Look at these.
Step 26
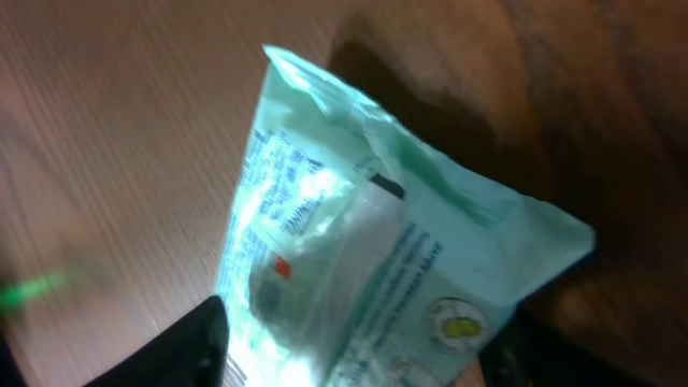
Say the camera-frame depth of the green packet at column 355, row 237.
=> I'd say 2.9 inches.
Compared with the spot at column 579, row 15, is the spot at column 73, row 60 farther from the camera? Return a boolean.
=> True
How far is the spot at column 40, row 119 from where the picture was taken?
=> It's roughly 6.9 inches from the lens.
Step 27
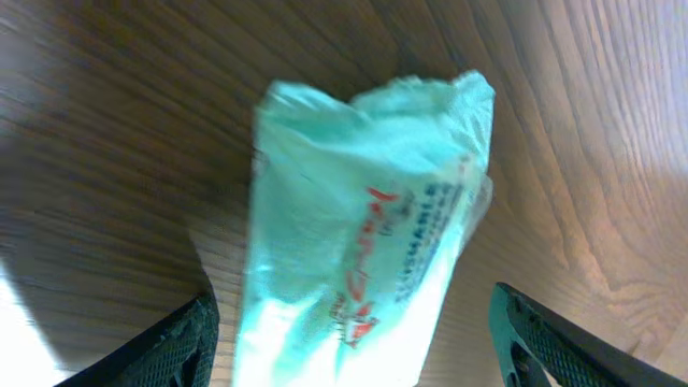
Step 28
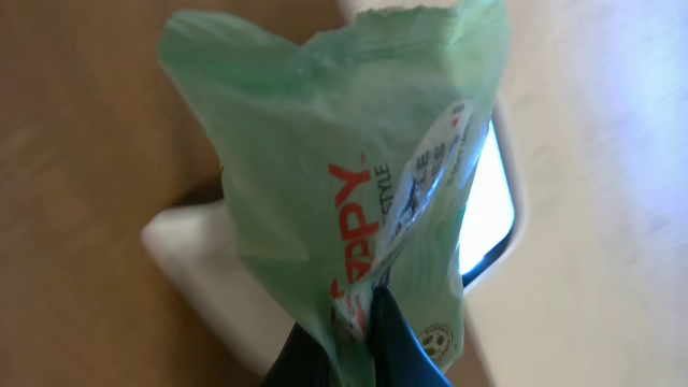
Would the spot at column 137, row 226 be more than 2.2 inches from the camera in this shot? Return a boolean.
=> True
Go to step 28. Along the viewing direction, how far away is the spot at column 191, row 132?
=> Looks like 5.8 inches.
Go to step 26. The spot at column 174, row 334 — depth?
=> Roughly 2.8 inches from the viewpoint.
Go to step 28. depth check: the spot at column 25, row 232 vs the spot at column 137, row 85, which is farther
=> The spot at column 137, row 85, it's more distant.
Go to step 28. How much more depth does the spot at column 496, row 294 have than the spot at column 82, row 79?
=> Roughly 5.0 inches.
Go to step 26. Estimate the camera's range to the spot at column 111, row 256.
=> I'd say 6.8 inches.
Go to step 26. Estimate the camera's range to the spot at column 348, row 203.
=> Looks like 2.9 inches.
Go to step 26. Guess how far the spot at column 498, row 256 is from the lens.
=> The depth is 2.7 inches.
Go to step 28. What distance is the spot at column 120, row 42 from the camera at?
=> Close to 5.0 inches.
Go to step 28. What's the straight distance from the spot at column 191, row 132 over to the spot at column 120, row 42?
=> About 1.6 inches.
